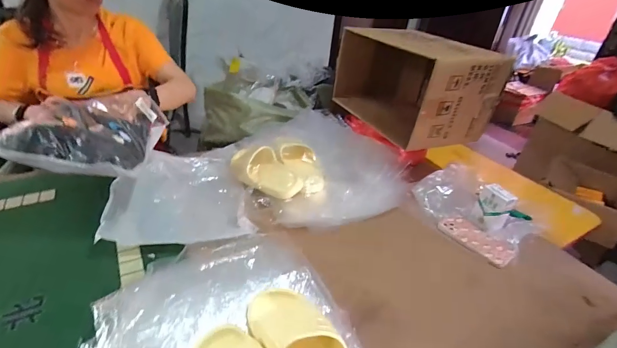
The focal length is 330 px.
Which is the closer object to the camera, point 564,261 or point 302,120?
point 564,261

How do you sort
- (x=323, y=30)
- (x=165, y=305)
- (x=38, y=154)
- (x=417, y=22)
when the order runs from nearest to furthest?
(x=165, y=305), (x=38, y=154), (x=323, y=30), (x=417, y=22)

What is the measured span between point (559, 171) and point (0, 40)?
221.5 centimetres

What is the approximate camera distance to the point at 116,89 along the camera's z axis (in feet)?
2.904

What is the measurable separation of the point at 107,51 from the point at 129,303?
68.7 centimetres

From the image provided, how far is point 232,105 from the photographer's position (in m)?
1.044

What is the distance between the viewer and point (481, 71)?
2.536ft

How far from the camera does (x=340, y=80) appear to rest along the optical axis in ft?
3.560

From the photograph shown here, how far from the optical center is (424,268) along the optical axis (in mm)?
654

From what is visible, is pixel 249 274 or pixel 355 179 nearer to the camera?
pixel 249 274

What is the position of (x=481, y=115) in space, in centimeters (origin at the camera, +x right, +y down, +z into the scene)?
(45.2, -15.3, 86.1)

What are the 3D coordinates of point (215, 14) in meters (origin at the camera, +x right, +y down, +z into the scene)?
(-0.582, -0.991, 2.062)

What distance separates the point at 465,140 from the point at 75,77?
3.381 ft

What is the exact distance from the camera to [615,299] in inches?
25.43

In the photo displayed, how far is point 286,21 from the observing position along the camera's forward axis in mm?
2256

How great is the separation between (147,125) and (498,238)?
84.8cm

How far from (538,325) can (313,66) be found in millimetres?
2121

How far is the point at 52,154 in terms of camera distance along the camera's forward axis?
0.561 meters

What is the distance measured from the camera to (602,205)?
150.1cm

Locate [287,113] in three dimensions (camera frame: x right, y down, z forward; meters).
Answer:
(-0.068, -0.194, 1.064)

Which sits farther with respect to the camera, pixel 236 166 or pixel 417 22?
pixel 417 22

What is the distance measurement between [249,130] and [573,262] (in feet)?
2.915

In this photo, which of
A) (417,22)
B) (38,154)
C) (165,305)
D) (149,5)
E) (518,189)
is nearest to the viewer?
(165,305)
